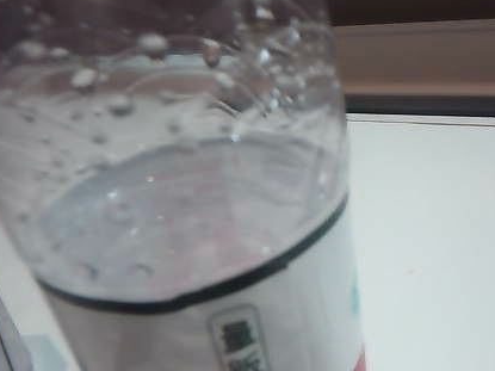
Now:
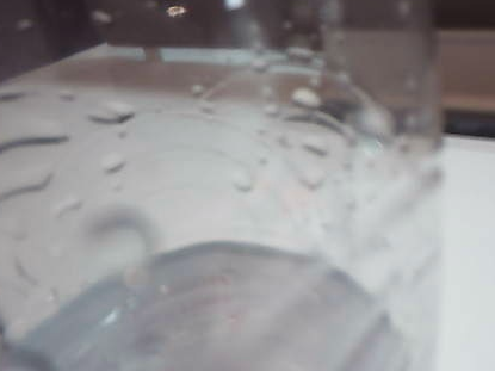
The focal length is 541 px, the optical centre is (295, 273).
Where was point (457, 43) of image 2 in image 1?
[349, 38]
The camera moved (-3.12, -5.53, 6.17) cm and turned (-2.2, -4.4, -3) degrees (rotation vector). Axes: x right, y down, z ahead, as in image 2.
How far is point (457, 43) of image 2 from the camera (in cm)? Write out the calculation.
Same point in image 1: (349, 38)
Lens distortion: small
Corrected for the turn = (349, 38) rotated by (2.2, 4.4, 3) degrees = (406, 14)
Parallax in x = 406 - 457 = -51 px
Pixels from centre = 406 - 295 = 111 px
Depth = (focal length · move right - pixels from centre · move ahead) / parallax = (541 · (-3.12) - 111 · 6.17) / (-51) = (-1687.92 - 684.87) / (-51) = -2372.79 / (-51) = 46.5 cm
